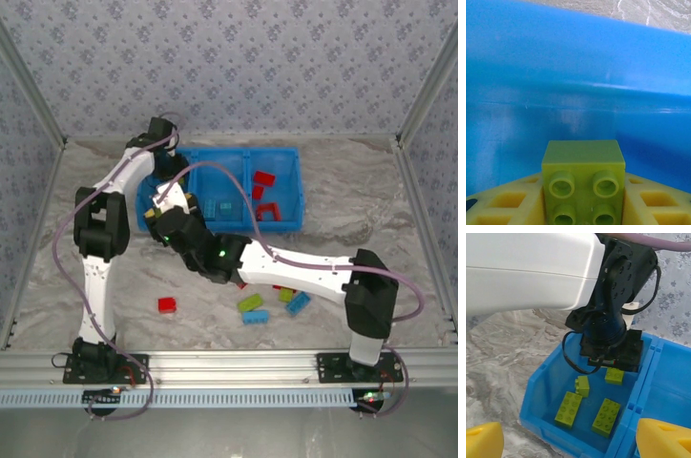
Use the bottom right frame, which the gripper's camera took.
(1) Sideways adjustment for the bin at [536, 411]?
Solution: 5 cm to the left
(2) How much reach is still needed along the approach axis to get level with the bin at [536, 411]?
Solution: roughly 20 cm
